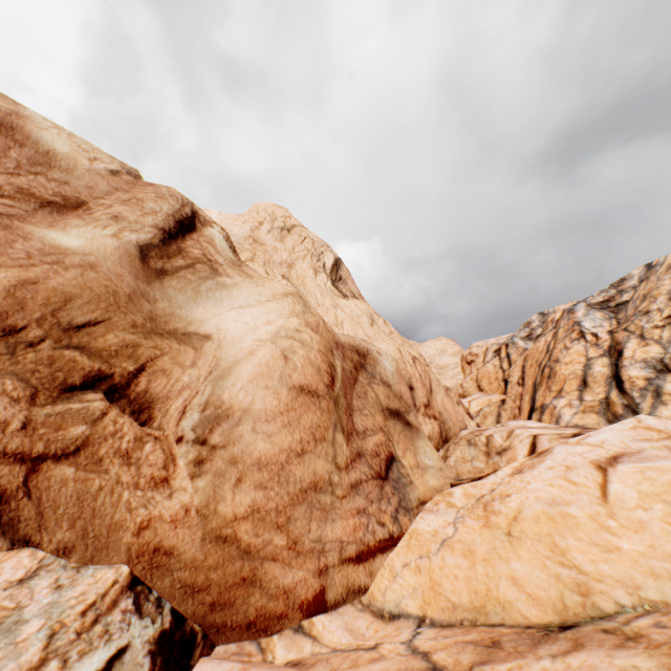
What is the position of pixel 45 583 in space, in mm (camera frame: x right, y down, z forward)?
(-4270, 3652, 4941)

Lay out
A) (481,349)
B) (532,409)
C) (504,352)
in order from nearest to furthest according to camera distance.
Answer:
(532,409)
(504,352)
(481,349)

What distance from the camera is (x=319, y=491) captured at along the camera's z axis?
267 inches

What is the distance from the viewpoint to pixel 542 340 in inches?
1035

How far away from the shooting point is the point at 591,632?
4262 mm

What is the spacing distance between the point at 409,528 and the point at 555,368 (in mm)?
17940

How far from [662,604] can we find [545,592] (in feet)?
4.67

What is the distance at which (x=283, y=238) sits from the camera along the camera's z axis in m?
17.2

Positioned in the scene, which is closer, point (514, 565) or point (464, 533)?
point (514, 565)

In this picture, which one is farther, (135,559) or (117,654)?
(135,559)

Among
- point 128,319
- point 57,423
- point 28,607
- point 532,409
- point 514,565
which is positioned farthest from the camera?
point 532,409

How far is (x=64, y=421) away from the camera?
5.57 metres

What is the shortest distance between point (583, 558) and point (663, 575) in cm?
95

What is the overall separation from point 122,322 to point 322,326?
172 inches

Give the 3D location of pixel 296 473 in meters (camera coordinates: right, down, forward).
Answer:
(-0.78, 2.73, 6.64)

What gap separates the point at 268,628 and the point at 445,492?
483 cm

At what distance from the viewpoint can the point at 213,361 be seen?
7215 millimetres

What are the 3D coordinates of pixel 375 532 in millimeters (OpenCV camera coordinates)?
(875, 4259, 7270)

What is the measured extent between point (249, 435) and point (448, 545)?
4.65m

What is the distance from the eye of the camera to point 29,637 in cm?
425

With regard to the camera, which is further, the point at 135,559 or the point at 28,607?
the point at 135,559

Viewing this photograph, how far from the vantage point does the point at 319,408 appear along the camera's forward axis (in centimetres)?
719

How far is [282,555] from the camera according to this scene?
6.35m
